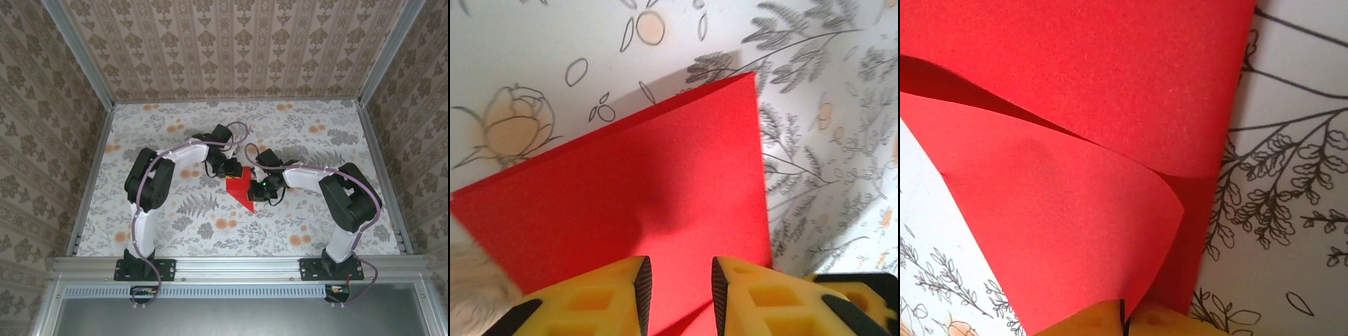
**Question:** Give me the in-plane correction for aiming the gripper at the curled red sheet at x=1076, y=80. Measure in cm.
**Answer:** left by 1.0 and up by 5.5

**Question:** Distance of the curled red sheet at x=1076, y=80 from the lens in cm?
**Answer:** 7.8

